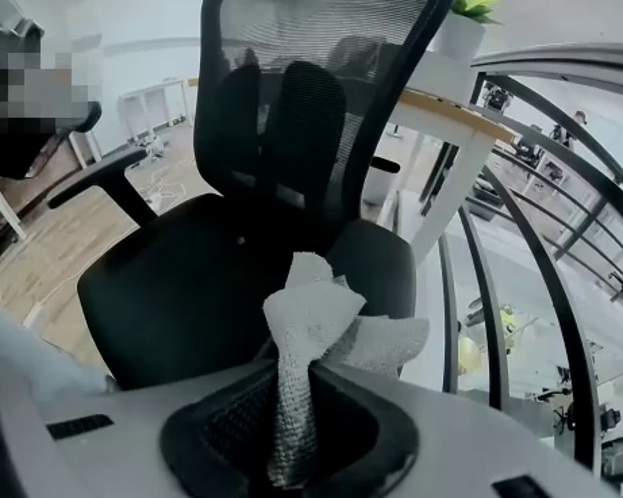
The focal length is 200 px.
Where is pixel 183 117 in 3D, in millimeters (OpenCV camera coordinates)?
(-2250, -2404, 2915)

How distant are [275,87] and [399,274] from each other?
0.366m

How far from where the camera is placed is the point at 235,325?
0.982 feet

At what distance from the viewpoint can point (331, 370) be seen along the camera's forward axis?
89 millimetres

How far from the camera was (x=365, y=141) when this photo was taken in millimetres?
282

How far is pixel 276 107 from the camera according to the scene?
324mm

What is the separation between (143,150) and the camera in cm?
34.9

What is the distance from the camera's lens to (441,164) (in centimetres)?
103.5

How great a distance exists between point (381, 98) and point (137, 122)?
367.8 cm

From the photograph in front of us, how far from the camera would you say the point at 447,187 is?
428 mm

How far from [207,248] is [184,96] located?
346.9 cm

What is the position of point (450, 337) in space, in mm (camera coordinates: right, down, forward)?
(407, 250, 503)

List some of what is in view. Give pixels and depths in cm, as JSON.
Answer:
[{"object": "black office chair", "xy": [296, 140], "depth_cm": 33.7}]

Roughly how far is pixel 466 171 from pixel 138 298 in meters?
0.714

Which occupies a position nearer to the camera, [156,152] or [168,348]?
[168,348]

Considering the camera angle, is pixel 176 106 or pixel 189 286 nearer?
pixel 189 286

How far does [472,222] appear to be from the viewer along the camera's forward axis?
2.021ft

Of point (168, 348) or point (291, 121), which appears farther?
point (291, 121)
